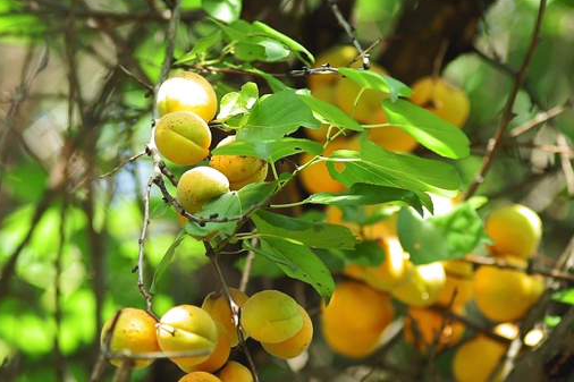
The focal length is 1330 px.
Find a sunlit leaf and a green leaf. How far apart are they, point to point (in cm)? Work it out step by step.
Sunlit leaf: at (428, 128), depth ≈ 68.3 cm
Green leaf: at (395, 171), depth ≈ 64.6 cm
Offset in the image plane ≈ 3.1 cm
Depth offset = 68.3 - 64.6 = 3.7 cm
Straight-line distance = sqrt(offset in the image plane^2 + depth offset^2) = sqrt(3.1^2 + 3.7^2) = 4.8 cm
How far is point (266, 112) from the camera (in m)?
0.632
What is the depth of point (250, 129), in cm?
63.2
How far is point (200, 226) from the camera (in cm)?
58.9
